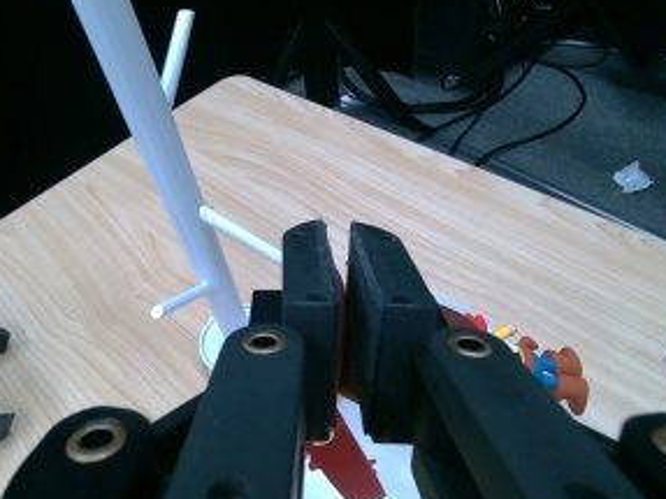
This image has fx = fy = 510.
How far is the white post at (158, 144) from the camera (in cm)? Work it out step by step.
True size: about 1.8 cm
Edge pixels: (142, 152), (180, 135)
Size in the image = sqrt((180 - 142)^2 + (152 - 135)^2) = 42 px
Depth = focal length * true size / size in the image = 510 * 1.8 / 42 = 21.9 cm
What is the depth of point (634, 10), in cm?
128.8
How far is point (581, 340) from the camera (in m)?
0.32
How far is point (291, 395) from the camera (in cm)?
6.3
